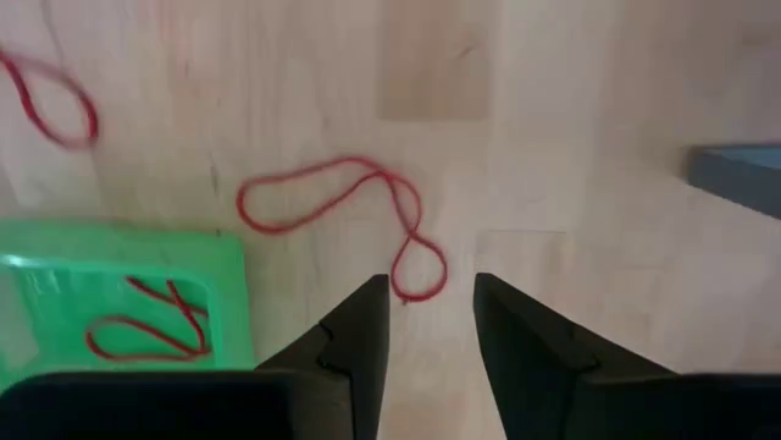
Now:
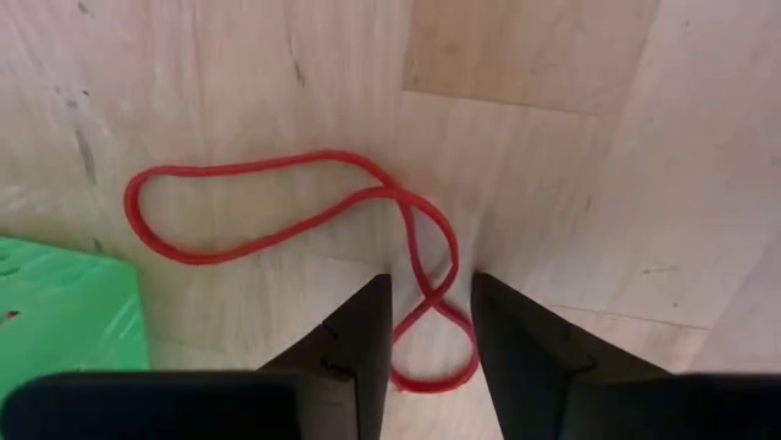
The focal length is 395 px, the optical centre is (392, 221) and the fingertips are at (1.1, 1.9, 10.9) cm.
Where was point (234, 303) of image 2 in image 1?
[298, 258]
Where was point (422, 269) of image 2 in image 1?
[404, 217]
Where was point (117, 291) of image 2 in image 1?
[231, 260]
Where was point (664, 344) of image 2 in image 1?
[555, 246]
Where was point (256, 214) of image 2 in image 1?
[309, 199]
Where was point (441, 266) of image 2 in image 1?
[414, 213]
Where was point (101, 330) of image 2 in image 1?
[223, 288]
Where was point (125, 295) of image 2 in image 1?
[235, 261]
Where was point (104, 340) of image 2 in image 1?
[225, 295]
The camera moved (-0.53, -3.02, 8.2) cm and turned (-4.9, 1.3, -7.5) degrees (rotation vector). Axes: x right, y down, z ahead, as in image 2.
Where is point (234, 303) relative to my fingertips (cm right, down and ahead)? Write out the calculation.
Same point in image 1: (298, 258)
Lens distortion: small
Without the rotation = (298, 258) rotated by (4.9, -1.3, 7.5) degrees = (287, 211)
Disparity in y = 211 - 303 = -92 px
Pixels from centre = 211 - 221 = -10 px
Depth = (focal length * move down - pixels from centre * move ahead) / disparity = (395 * (-3.02) - (-10) * 8.2) / (-92) = (-1192.9 - (-82)) / (-92) = -1110.9 / (-92) = 12.1 cm
Right of the camera = (x - centre x) * depth / focal length = (234 - 392) * 12.1 / 395 = -4.8 cm
Down from the camera = (y - centre y) * depth / focal length = (303 - 221) * 12.1 / 395 = 2.5 cm
From the fingertips = (right, down, depth) - fingertips = (-4.8, 2.5, 12.1) - (1.1, 1.9, 10.9) = (-5.9, 0.6, 1.2) cm
Between the fingers? no
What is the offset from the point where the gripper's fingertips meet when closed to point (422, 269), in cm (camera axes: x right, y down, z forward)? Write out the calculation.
Same point in image 1: (404, 217)
Lens distortion: small
Without the rotation = (404, 217) rotated by (4.9, -1.3, 7.5) degrees = (398, 184)
Disparity in y = 184 - 269 = -85 px
Pixels from centre = 184 - 221 = -37 px
Depth = (focal length * move down - pixels from centre * move ahead) / disparity = (395 * (-3.02) - (-37) * 8.2) / (-85) = (-1192.9 - (-303.4)) / (-85) = -889.5 / (-85) = 10.5 cm
Right of the camera = (x - centre x) * depth / focal length = (422 - 392) * 10.5 / 395 = 0.8 cm
Down from the camera = (y - centre y) * depth / focal length = (269 - 221) * 10.5 / 395 = 1.3 cm
From the fingertips = (right, down, depth) - fingertips = (0.8, 1.3, 10.5) - (1.1, 1.9, 10.9) = (-0.3, -0.6, -0.4) cm
Between the fingers? yes
